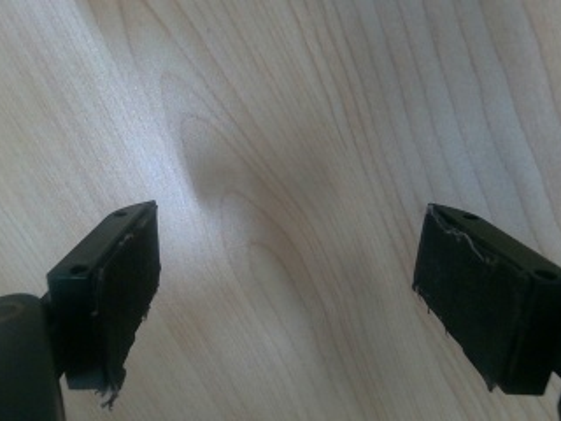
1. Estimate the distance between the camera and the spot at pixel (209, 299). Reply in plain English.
About 0.146 metres from the camera.
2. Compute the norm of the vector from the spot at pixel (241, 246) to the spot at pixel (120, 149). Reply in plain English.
Just about 0.055 metres.
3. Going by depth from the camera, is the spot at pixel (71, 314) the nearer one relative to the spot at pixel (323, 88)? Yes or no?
yes
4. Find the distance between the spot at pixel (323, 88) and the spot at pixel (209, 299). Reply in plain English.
About 0.087 metres, straight-line.
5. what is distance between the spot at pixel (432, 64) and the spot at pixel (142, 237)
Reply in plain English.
About 0.106 metres apart.
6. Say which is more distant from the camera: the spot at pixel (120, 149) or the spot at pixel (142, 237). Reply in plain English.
My answer is the spot at pixel (120, 149).
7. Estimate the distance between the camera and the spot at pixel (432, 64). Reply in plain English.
I'd say 0.127 metres.
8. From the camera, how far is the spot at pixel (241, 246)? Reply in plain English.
Roughly 0.141 metres.
